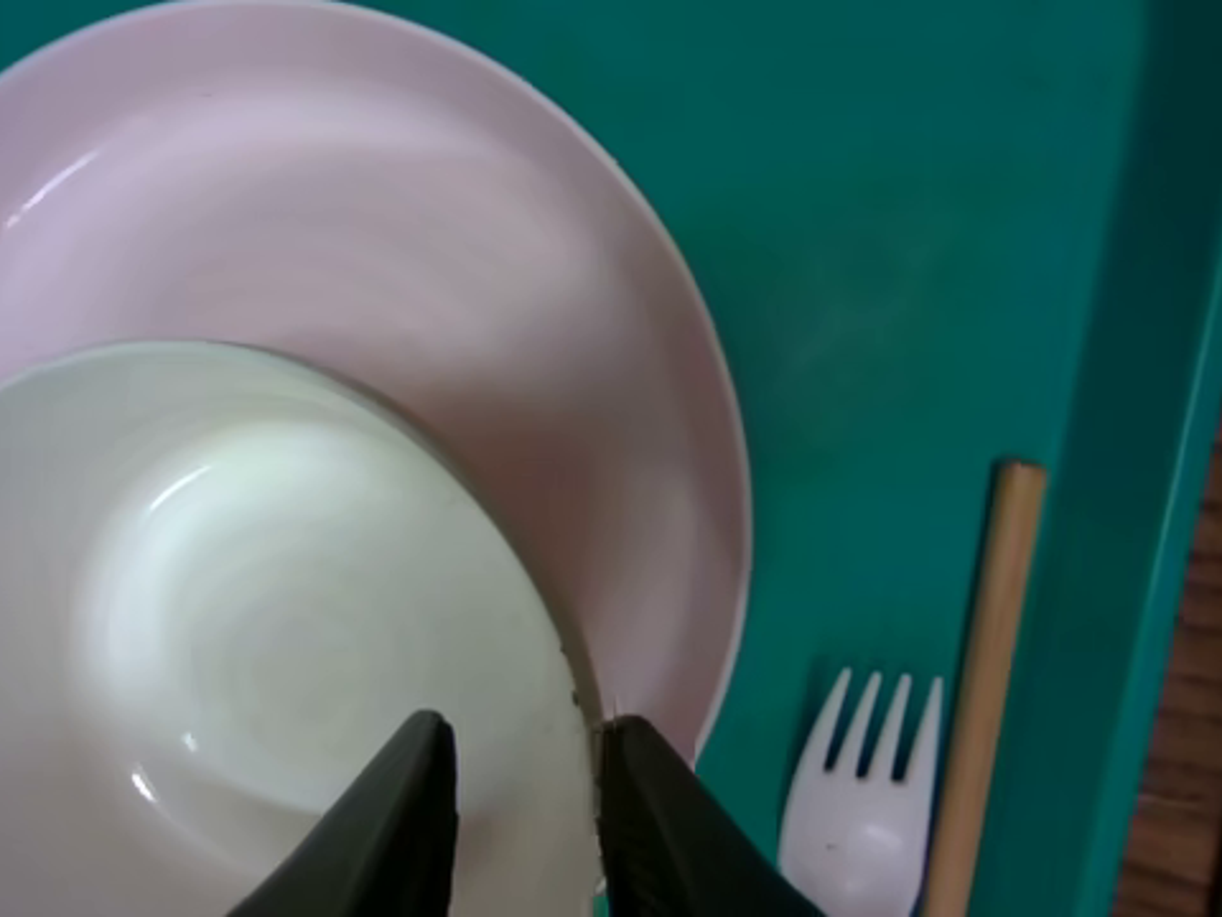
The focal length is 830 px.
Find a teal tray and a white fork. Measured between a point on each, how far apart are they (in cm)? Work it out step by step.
Teal tray: pixel (953, 179), depth ≈ 14.6 cm
White fork: pixel (856, 816), depth ≈ 14.8 cm
Difference across the image ≈ 11.5 cm
Depth difference = 14.8 - 14.6 = 0.2 cm
Distance = sqrt(difference across the image^2 + depth difference^2) = sqrt(11.5^2 + 0.2^2) = 11.5 cm
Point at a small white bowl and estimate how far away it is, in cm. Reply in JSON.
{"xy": [179, 571], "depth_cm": 16.2}
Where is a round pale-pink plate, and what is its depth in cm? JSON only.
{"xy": [245, 174], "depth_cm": 16.3}
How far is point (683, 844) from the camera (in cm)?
6.3
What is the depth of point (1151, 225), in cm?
13.6
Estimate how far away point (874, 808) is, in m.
0.147
